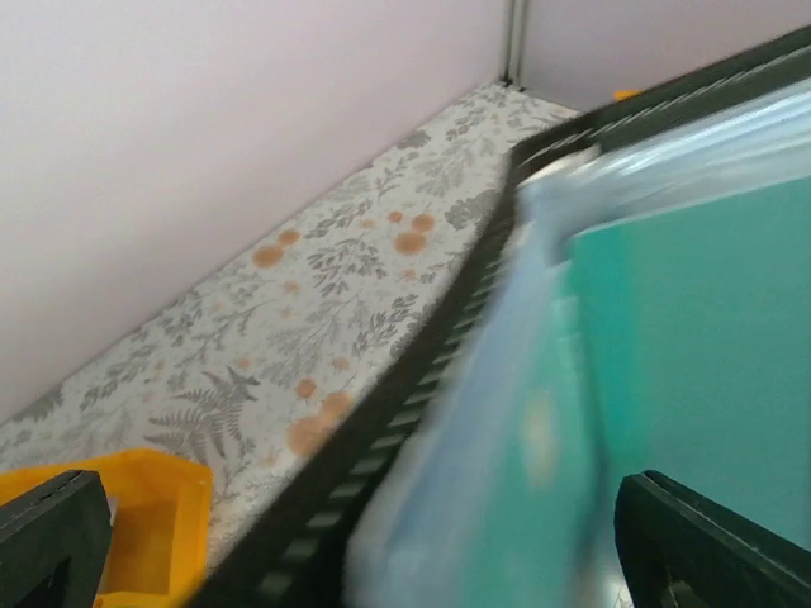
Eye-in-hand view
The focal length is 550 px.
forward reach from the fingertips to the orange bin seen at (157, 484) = 0.295 m
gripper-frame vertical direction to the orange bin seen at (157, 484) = down
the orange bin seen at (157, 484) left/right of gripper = left
